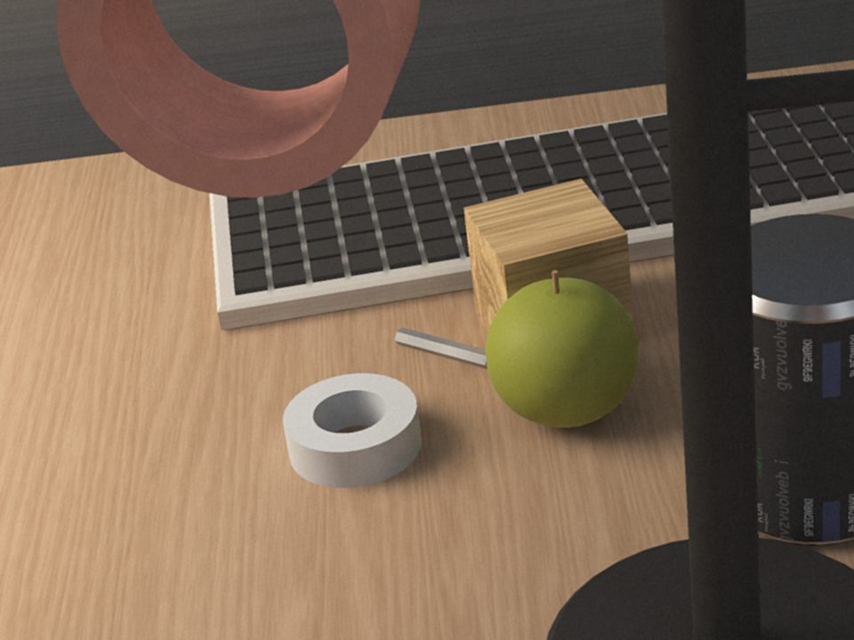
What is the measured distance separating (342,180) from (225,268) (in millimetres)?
95

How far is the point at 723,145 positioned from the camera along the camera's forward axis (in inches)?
20.94

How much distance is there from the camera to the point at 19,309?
3.072ft

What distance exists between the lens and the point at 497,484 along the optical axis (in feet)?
2.522

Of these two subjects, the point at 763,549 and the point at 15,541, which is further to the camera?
the point at 15,541

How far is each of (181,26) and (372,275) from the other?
31.1 centimetres

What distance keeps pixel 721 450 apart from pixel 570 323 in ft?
0.593

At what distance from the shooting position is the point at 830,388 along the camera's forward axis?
66.8 cm

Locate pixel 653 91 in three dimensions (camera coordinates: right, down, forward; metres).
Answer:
(0.131, -0.132, 1.065)

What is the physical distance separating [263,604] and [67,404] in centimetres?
18.6

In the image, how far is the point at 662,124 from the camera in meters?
0.991

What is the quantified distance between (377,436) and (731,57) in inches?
11.94

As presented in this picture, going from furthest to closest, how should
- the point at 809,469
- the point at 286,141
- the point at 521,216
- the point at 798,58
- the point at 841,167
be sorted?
the point at 798,58 → the point at 841,167 → the point at 521,216 → the point at 809,469 → the point at 286,141

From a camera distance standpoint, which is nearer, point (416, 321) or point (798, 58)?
point (416, 321)

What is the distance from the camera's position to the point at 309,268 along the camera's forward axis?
0.910 metres

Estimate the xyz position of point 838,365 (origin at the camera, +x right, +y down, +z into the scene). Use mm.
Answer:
(148, 16, 663)

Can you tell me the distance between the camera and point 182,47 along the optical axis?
1.141 metres

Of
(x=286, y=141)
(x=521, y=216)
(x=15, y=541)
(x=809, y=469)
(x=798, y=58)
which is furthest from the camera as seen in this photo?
(x=798, y=58)

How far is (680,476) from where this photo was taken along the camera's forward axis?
759 mm

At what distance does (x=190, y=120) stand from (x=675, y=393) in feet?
1.004

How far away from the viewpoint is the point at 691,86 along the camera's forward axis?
0.523 metres

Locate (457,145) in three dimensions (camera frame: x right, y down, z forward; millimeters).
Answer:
(17, -98, 1035)
